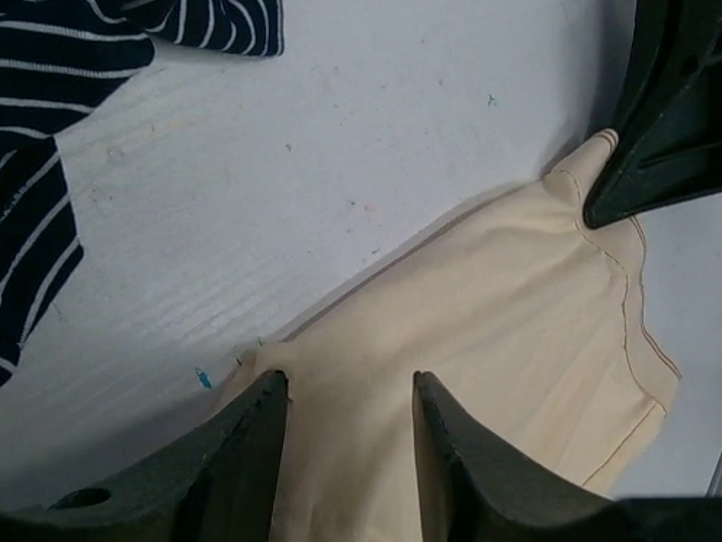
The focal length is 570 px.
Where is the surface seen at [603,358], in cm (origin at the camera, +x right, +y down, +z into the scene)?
(12.6, 4.5, 28.8)

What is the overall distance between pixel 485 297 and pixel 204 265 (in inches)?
4.48

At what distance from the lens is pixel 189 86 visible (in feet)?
0.460

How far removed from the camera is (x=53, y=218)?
4.42 inches

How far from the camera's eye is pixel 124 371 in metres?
0.129

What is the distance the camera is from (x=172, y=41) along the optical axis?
0.422ft

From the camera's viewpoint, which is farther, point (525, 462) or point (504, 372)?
point (504, 372)

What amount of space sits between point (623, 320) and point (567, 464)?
8.7 centimetres

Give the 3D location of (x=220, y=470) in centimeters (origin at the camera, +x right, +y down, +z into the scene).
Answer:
(-2.1, 2.9, 8.3)

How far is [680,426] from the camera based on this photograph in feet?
1.314

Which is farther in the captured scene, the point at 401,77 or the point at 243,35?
the point at 401,77

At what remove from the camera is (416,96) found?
198mm

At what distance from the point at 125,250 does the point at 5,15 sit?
0.050 metres

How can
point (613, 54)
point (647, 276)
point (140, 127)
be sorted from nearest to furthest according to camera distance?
point (140, 127) → point (613, 54) → point (647, 276)

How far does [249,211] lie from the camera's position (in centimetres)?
15.2

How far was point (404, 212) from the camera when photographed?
193mm

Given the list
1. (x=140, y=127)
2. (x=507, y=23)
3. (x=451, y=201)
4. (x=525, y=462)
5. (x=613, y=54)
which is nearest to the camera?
(x=525, y=462)

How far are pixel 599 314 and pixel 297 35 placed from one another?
202 mm

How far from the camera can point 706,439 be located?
0.446 meters

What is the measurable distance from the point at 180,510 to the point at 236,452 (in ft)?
0.081

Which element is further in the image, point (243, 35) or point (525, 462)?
point (243, 35)

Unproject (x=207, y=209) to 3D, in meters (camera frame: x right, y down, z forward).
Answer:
(-0.038, -0.015, 0.143)

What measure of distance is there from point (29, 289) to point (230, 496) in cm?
5.4
